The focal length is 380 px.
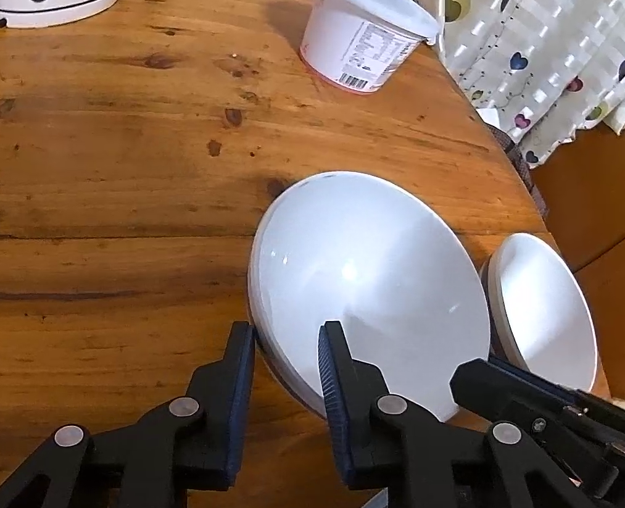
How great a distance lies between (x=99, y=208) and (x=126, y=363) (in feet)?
0.26

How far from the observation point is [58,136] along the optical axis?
0.18 meters

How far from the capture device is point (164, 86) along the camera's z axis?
23.1 cm

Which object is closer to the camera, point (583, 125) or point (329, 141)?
point (329, 141)

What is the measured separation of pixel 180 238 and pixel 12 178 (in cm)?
10.2

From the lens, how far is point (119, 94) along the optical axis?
211 mm

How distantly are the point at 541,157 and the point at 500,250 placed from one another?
0.85 meters

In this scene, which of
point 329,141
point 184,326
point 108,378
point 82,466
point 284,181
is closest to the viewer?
point 82,466

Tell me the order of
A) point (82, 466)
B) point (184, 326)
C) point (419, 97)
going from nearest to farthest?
1. point (82, 466)
2. point (184, 326)
3. point (419, 97)

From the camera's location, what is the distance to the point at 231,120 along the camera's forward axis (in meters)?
0.24

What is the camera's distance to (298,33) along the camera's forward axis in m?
0.35

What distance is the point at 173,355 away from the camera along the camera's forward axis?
155mm

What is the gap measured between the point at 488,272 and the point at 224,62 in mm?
245

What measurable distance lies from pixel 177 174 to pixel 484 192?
27.9 cm

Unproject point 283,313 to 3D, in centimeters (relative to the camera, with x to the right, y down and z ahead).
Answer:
(-1.1, 2.3, 14.1)

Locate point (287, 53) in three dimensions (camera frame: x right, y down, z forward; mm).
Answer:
(-21, -185, 316)

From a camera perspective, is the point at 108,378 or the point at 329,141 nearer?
the point at 108,378

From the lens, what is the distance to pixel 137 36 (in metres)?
0.25

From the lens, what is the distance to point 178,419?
2.89 inches

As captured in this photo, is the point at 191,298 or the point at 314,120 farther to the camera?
the point at 314,120

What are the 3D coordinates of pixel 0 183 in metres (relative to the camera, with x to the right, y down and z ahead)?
(-0.165, -0.036, 0.148)

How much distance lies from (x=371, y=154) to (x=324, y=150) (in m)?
0.04

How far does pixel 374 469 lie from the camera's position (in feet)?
0.22
